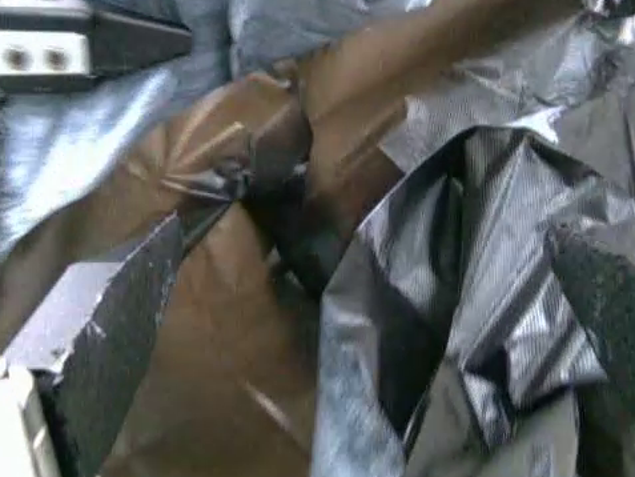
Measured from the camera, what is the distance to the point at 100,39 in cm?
13.4

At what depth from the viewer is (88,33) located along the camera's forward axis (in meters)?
0.131

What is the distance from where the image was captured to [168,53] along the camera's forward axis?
15.2cm

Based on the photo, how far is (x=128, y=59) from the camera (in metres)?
0.143

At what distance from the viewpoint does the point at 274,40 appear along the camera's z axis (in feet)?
0.557

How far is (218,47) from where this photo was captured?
0.537ft

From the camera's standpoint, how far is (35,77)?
0.127 metres

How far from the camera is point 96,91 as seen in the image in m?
0.144
